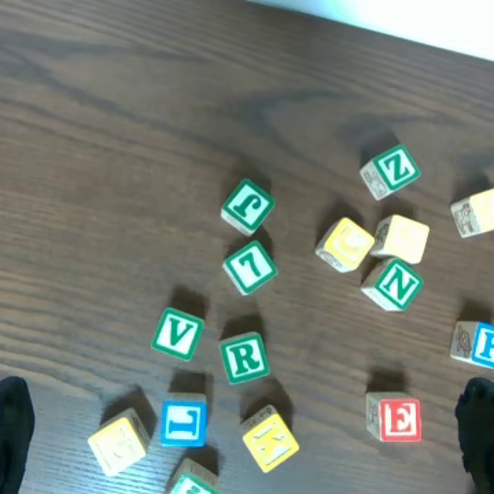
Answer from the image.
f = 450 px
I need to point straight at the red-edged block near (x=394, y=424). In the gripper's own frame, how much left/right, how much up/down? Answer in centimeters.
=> 11.1 to the right and 18.3 down
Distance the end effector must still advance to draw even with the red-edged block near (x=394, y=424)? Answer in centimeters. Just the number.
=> 16.0
